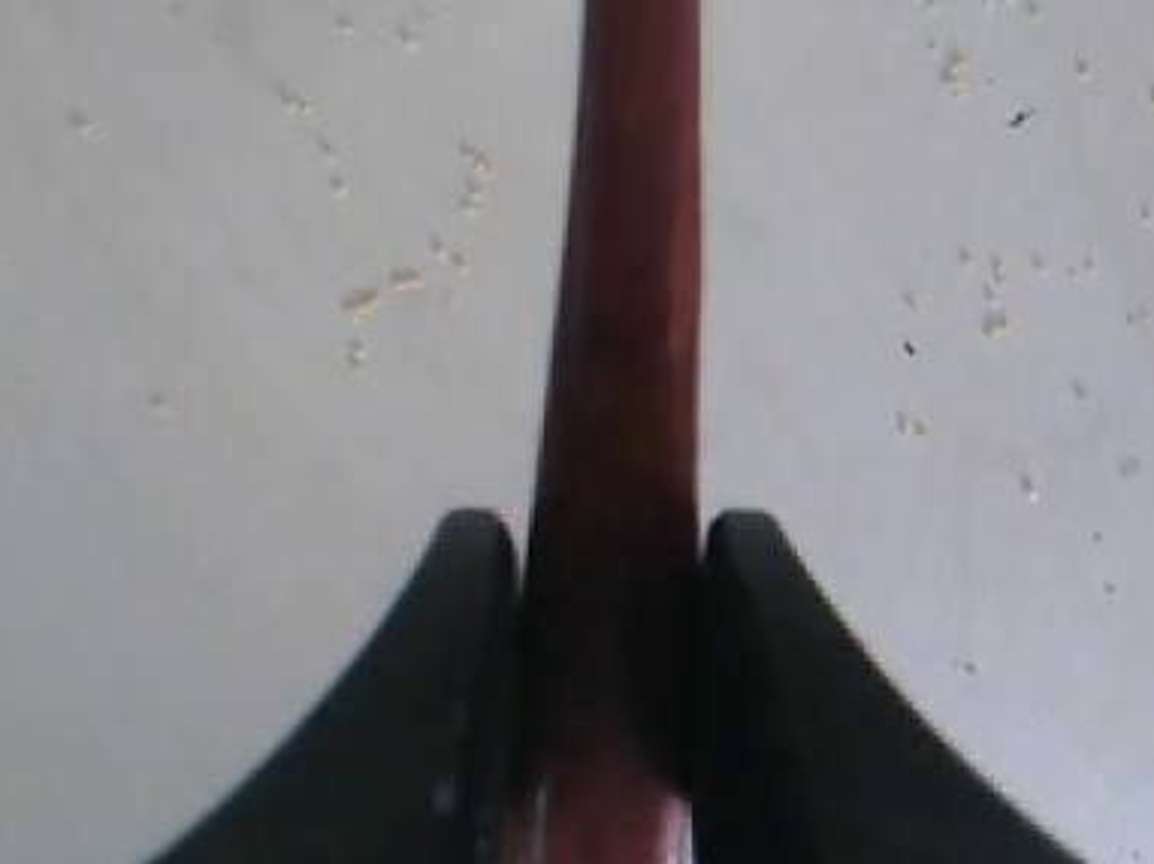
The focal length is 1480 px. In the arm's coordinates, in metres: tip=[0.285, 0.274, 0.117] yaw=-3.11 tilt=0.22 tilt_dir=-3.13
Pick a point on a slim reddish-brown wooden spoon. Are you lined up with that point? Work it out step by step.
Slim reddish-brown wooden spoon: at (596, 835)
Where the gripper would land: (606, 620)
Offset right in the picture ~ -0.005 m
Offset up in the picture ~ -0.005 m
Picture right, in the arm's axes = (cos(yaw), sin(yaw)) = (cos(-3.11), sin(-3.11)) = (-1.000, -0.032)
Picture up, in the arm's axes = (-sin(yaw), cos(yaw)) = (0.032, -1.000)
Move = offset right * picture right + offset up * picture up = -0.005 * (-1.000, -0.032) + (-0.005) * (0.032, -1.000) = (0.005, 0.005) m
Goal = tip + move = (0.285, 0.274) + (0.005, 0.005) = (0.290, 0.279) m
Distance to move = sqrt(0.005**2 + 0.005**2) = 0.007 m
Lined up (within 0.02 m)? 0.007 < 0.02, so yes
